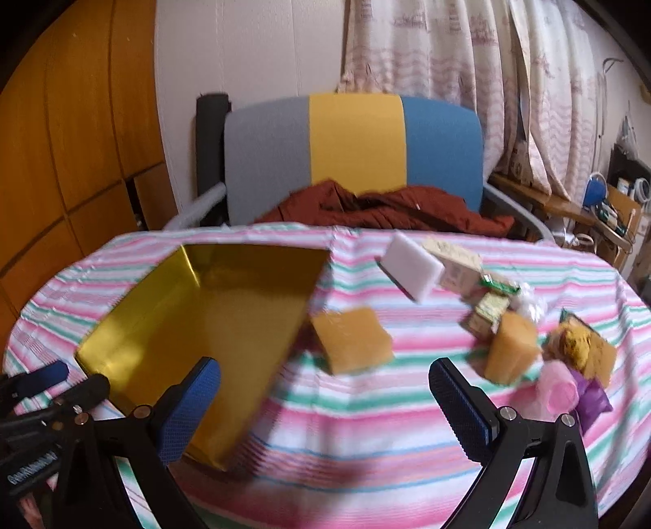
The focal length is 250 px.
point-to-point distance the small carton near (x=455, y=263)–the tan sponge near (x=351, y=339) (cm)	19
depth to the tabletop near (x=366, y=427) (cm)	18
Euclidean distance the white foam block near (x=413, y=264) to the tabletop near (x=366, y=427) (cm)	21
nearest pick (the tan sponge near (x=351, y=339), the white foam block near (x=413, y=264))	tan sponge
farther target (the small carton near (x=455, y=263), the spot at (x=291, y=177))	spot at (x=291, y=177)
